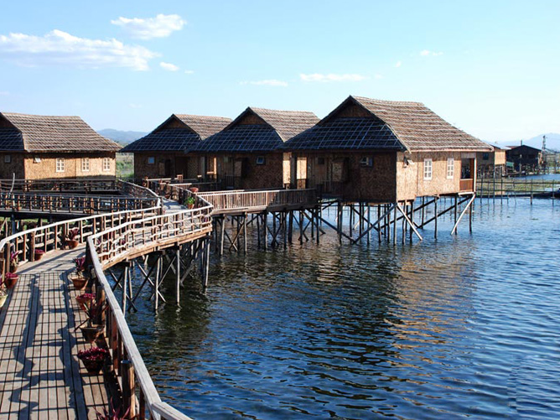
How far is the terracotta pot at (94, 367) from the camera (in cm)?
1157.8
